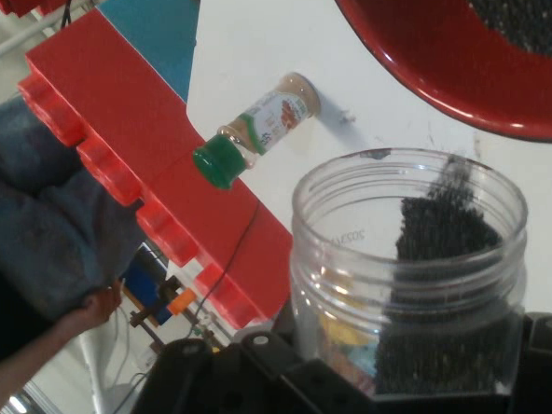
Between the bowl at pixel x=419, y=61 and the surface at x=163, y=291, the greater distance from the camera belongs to the surface at x=163, y=291.
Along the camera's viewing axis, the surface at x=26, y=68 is 301.7 cm out.
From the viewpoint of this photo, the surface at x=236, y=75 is 50.4 cm away.
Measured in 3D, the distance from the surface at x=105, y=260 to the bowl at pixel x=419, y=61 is 95.5 cm.
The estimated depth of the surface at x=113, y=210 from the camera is 108.7 cm.
